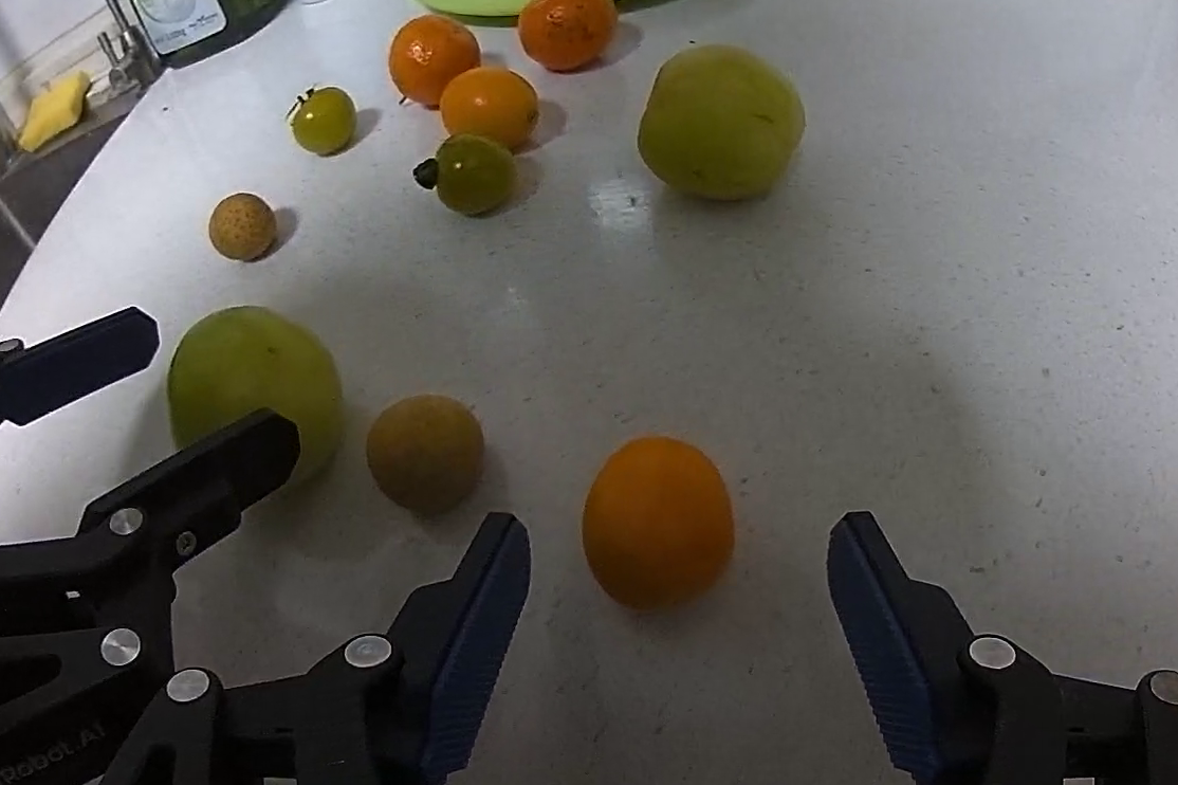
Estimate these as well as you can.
Operator: Which would a vertical shutter slit moving right-to-left across the frame expose last, the small brown fruit at (424, 450) or the orange at (660, 522)?
Robot: the small brown fruit
Operator: If the small brown fruit at (424, 450) were pushed toward the right edge of the photo, would it get horizontally farther from the orange at (660, 522)?
Robot: no
